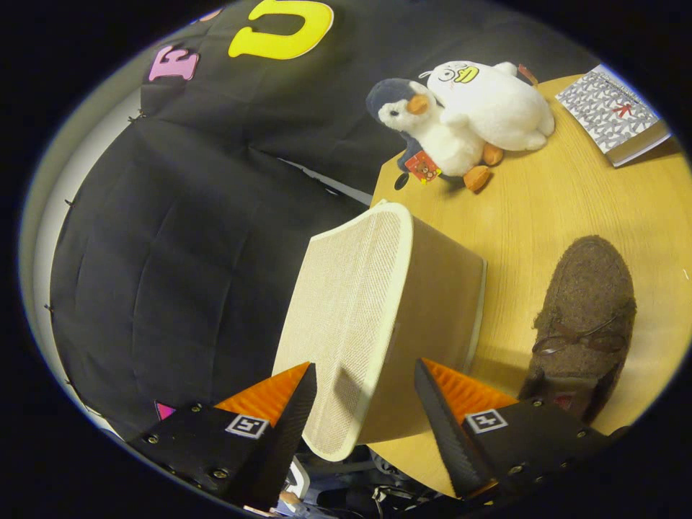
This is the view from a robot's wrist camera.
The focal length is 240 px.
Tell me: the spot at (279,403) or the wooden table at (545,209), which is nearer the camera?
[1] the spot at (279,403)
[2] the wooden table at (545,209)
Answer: 1
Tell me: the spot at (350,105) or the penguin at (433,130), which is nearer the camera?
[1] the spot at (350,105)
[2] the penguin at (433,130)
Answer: 2
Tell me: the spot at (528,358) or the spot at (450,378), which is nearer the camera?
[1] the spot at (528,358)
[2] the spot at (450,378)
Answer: 2
